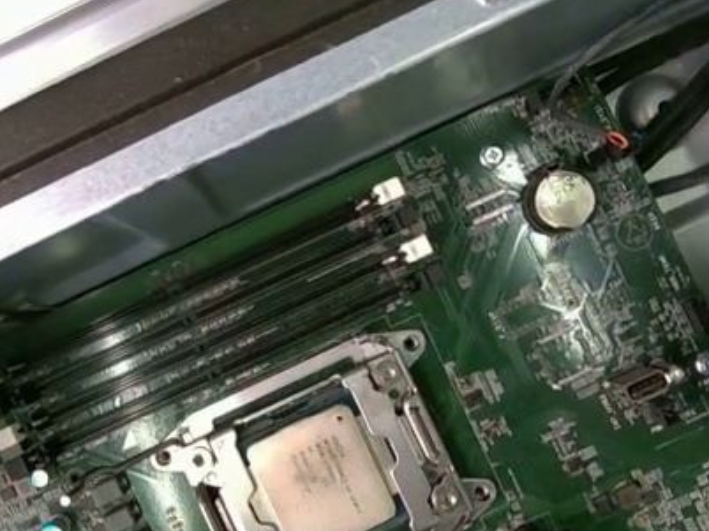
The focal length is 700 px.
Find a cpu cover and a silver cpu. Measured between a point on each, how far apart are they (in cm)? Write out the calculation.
Cpu cover: at (408, 411), depth ≈ 23.2 cm
Silver cpu: at (320, 468), depth ≈ 23.2 cm
Gap in the image plane ≈ 3.5 cm
Depth gap = 23.2 - 23.2 = 0.0 cm
Total distance = √(gap in the image plane² + depth gap²) = √(3.5² + 0.0²) = 3.5 cm
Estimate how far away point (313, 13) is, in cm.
9.3
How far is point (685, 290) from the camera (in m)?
0.236
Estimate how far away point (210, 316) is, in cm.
24.1
